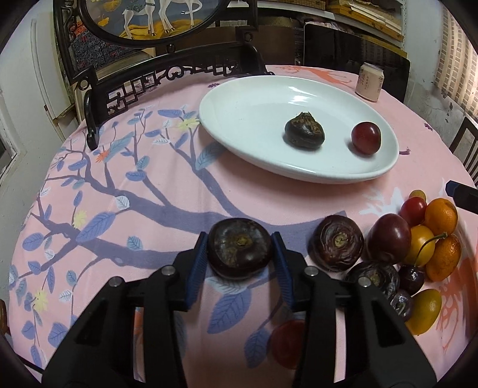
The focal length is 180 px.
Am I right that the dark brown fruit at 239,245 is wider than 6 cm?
no
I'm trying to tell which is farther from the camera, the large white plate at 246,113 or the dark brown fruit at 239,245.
the large white plate
